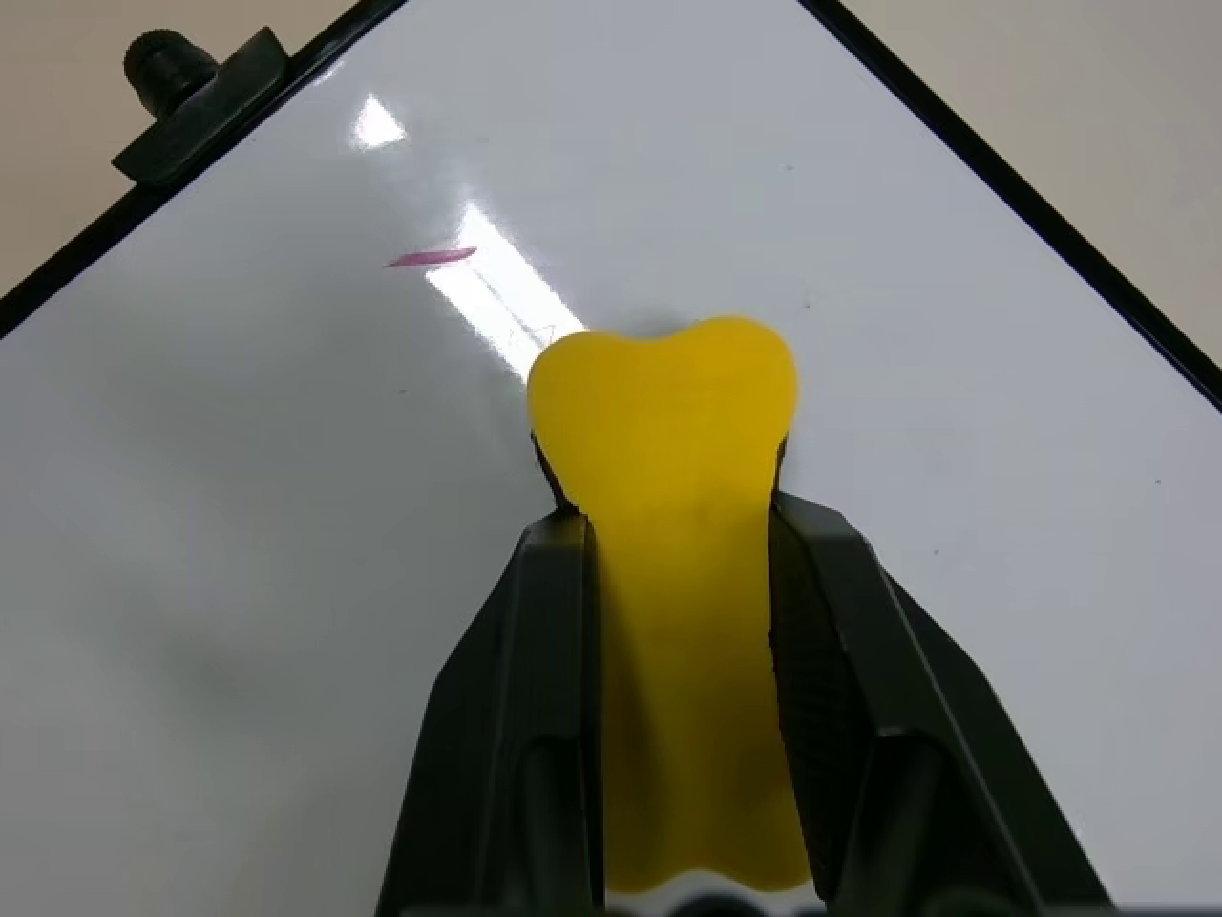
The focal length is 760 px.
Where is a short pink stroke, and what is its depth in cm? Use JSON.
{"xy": [417, 258], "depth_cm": 11.5}
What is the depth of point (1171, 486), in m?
0.109
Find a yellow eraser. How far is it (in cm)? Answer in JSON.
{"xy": [659, 434], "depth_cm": 9.6}
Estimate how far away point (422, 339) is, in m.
0.114
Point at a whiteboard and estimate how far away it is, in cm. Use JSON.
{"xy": [1033, 511], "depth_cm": 10.8}
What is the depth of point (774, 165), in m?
0.118
